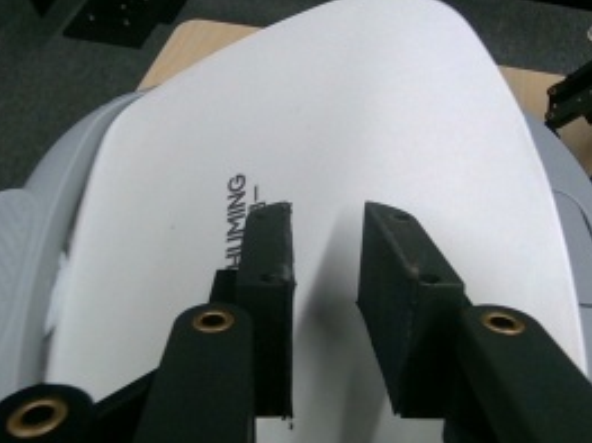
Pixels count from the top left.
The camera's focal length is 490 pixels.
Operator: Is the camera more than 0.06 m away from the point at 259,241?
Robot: Yep.
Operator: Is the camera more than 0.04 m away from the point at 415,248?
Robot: Yep.
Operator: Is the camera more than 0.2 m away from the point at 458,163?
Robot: Nope.
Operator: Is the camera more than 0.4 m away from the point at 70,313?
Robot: Nope.
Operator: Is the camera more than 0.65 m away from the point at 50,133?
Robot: Yep.
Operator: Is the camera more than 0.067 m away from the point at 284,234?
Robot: Yep.
